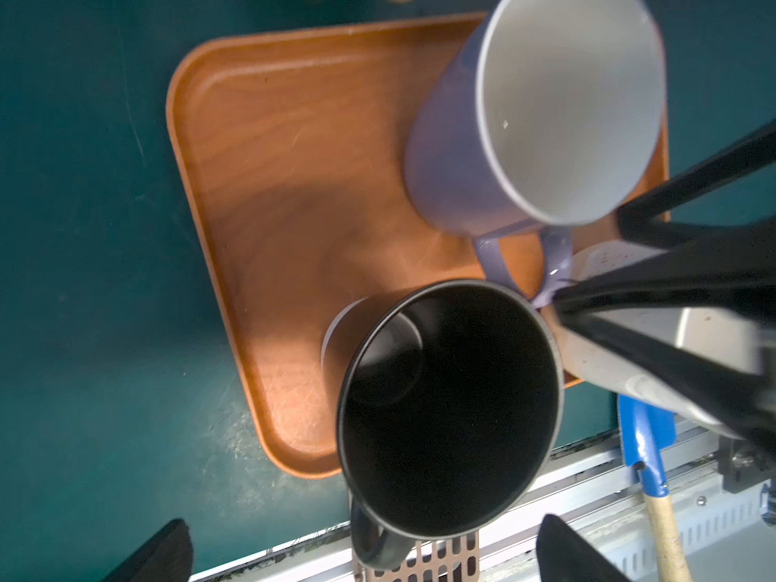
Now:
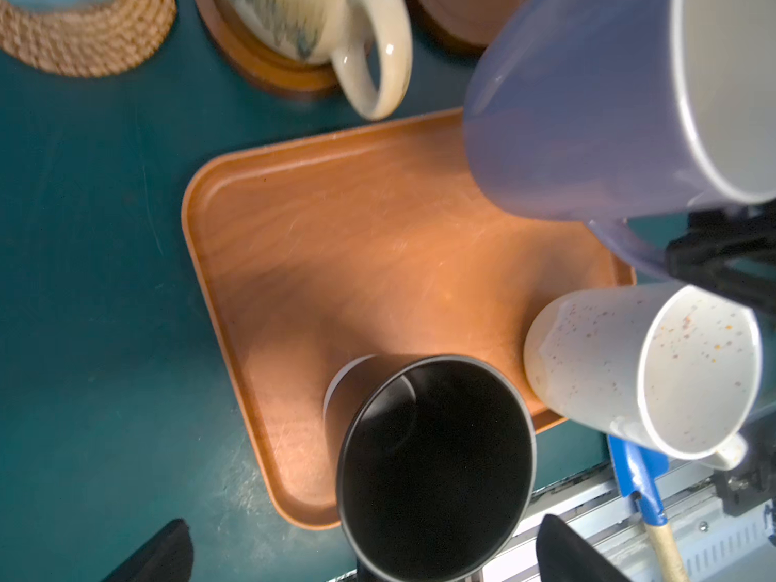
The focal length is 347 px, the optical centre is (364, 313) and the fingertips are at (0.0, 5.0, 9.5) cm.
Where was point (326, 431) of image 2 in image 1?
[323, 375]
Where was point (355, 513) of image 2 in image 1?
[354, 457]
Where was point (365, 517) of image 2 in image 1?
[367, 466]
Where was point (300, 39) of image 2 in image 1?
out of view
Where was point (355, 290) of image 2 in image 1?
[363, 221]
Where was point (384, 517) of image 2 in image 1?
[387, 467]
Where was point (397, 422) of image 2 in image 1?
[402, 371]
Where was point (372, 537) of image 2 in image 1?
[375, 486]
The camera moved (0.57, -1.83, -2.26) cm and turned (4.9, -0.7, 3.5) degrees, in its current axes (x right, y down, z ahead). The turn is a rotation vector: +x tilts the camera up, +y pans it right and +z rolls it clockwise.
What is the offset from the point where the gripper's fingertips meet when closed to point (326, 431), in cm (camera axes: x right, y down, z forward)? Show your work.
Same point in image 1: (323, 375)
Lens distortion: small, but non-square pixels can throw off triangulation
Estimated depth ≈ 21.3 cm
Right of the camera ≈ -2.4 cm
Down from the camera ≈ 6.8 cm
From the fingertips = (right, down, depth) - fingertips = (-2.4, 6.8, 21.3) - (0.0, 5.0, 9.5) = (-2.4, 1.8, 11.8) cm
Would the fingertips close on that exact spot? no
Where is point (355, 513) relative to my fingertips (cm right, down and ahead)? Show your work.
Same point in image 1: (354, 457)
Lens distortion: small, but non-square pixels can throw off triangulation
Estimated depth ≈ 14.5 cm
Right of the camera ≈ -0.4 cm
Down from the camera ≈ 7.8 cm
From the fingertips = (right, down, depth) - fingertips = (-0.4, 7.8, 14.5) - (0.0, 5.0, 9.5) = (-0.4, 2.8, 5.0) cm
Would the fingertips close on that exact spot? no
